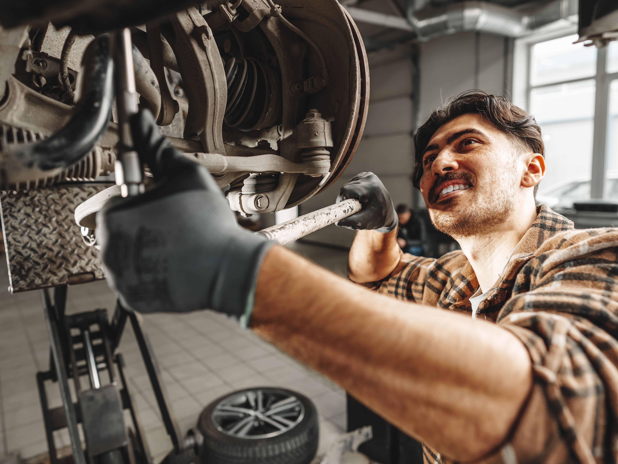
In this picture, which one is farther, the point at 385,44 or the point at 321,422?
the point at 385,44

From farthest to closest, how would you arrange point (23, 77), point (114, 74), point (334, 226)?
point (334, 226) → point (23, 77) → point (114, 74)

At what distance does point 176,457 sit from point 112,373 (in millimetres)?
449

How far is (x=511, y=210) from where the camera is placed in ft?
3.86

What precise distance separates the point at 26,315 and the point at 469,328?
17.6 feet

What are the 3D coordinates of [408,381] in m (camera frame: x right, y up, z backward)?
(0.13, -0.19, -0.54)

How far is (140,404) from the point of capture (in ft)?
9.14

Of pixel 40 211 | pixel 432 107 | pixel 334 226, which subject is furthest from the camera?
pixel 334 226

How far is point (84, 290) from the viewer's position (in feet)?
19.2

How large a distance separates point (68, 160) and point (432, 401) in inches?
22.6

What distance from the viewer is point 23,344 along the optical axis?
383 cm

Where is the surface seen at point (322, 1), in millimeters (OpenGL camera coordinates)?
(34, 559, -1017)

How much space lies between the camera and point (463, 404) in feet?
1.77

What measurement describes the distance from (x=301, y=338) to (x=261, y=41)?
2.71 ft

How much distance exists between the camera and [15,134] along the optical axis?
2.04 feet

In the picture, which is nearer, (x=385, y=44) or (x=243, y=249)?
(x=243, y=249)

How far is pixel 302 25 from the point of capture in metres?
1.07

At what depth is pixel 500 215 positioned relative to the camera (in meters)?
1.16

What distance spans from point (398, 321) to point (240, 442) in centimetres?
176

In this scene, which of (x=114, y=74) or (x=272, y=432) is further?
(x=272, y=432)

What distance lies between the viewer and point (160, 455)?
231 centimetres

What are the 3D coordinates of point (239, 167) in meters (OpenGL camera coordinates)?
(-0.15, 0.14, -0.88)

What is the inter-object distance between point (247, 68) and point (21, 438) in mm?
2613
